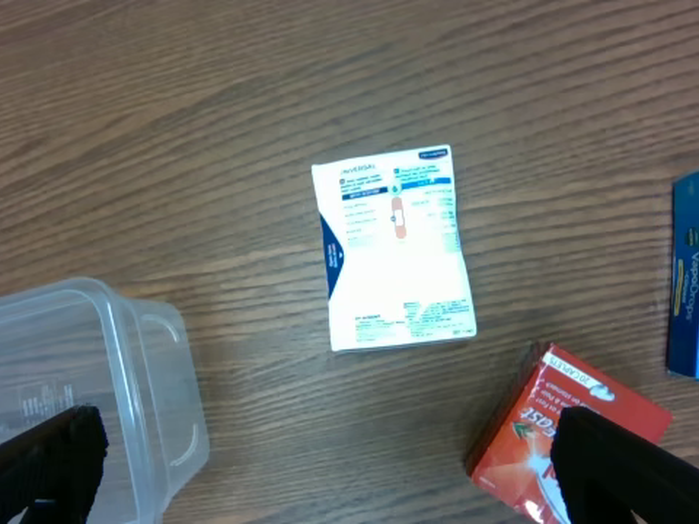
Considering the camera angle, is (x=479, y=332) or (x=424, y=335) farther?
(x=479, y=332)

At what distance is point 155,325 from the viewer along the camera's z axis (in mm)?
278

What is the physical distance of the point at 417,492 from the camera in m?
0.289

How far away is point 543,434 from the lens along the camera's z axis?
25.2 cm

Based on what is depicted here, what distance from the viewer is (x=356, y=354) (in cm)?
30.0

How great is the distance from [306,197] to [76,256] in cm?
17.1

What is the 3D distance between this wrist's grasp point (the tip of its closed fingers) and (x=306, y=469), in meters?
0.225

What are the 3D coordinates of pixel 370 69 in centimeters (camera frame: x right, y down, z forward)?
(1.4, -13.0, 31.7)

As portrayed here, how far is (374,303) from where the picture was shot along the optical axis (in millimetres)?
265

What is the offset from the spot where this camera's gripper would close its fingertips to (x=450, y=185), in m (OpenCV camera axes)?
(0.061, -0.076, 0.168)

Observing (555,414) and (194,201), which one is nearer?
(555,414)

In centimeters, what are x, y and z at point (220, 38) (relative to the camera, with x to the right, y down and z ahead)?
(-9.2, -15.9, 33.0)

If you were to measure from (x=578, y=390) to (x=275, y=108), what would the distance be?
0.827 ft

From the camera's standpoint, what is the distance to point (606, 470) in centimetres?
8.0

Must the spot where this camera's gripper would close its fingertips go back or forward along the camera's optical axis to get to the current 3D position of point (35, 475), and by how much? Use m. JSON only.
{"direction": "back", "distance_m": 0.024}

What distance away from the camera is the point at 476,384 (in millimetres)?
292

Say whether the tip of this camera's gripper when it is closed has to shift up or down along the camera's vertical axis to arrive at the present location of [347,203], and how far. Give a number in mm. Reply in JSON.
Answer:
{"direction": "up", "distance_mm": 68}

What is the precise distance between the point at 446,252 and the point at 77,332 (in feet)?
0.839

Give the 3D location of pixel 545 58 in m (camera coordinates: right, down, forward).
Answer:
(0.125, -0.130, 0.307)

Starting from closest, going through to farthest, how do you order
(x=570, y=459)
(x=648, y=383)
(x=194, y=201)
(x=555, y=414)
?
1. (x=570, y=459)
2. (x=555, y=414)
3. (x=648, y=383)
4. (x=194, y=201)

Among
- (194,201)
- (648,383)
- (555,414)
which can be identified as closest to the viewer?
(555,414)

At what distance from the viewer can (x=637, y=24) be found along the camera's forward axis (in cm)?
30.4

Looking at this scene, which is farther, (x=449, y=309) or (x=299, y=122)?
(x=299, y=122)

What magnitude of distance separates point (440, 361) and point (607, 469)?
21.8 cm

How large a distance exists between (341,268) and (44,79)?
27.6 centimetres

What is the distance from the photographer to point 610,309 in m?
0.289
